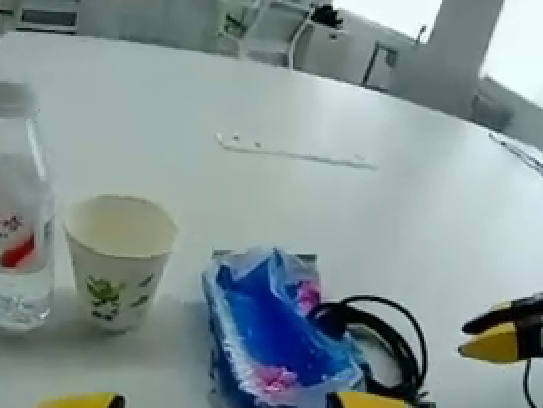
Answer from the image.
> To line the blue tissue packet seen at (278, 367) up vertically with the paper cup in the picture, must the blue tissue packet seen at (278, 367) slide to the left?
yes
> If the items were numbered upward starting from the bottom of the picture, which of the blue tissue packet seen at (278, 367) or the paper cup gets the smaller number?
the blue tissue packet
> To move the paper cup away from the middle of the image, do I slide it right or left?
left
